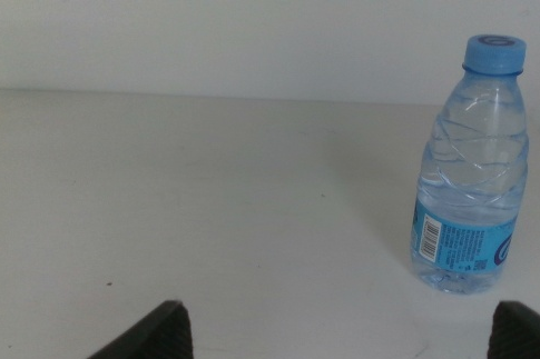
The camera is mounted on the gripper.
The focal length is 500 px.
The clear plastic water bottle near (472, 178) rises 16.5 cm from the work surface.
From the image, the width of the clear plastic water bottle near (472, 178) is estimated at 6.2 cm.
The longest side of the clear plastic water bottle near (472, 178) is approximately 16.3 cm.
